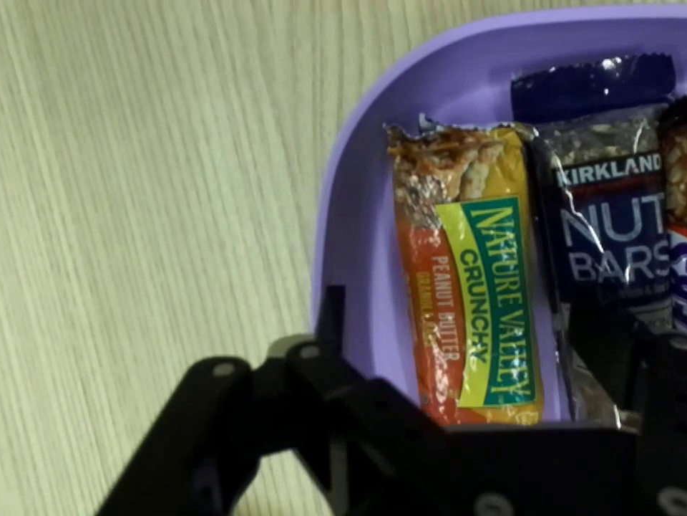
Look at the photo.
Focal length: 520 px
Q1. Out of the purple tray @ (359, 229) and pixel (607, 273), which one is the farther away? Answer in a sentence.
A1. The more distant is the purple tray @ (359, 229).

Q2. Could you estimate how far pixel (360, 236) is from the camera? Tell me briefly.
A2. 19.3 cm, roughly.

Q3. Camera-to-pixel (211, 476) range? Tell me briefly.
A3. 8.9 cm from the camera.

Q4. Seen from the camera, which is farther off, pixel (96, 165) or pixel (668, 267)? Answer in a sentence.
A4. Pixel (96, 165) is further away.

